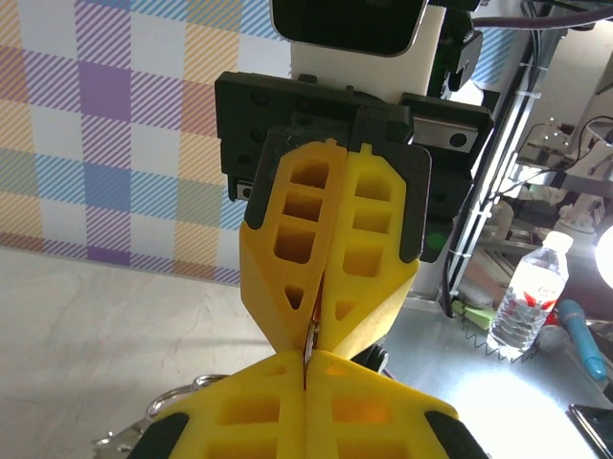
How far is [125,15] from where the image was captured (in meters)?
0.597

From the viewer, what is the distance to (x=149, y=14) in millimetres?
596

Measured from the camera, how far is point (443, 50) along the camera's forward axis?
22.0 centimetres

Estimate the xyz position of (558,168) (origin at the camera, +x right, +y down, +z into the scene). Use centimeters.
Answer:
(45.9, -11.0, 66.3)

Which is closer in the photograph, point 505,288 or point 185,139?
point 185,139

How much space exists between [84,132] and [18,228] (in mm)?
259

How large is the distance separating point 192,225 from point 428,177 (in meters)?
0.679

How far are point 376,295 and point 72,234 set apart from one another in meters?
0.815

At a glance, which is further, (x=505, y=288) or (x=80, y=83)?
(x=505, y=288)

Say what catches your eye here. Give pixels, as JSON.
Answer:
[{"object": "thin ring", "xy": [310, 340]}]

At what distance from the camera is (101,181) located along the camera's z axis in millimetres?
712

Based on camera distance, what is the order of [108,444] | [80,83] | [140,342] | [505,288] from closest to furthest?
[108,444]
[140,342]
[80,83]
[505,288]

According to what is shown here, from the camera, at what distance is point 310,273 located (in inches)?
4.00

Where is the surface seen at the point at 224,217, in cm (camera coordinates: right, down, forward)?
(-15.0, -2.6, 74.1)

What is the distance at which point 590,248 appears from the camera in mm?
1119

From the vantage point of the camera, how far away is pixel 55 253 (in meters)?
0.773

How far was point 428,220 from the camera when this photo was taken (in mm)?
158

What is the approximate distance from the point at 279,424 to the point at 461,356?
26.27 inches
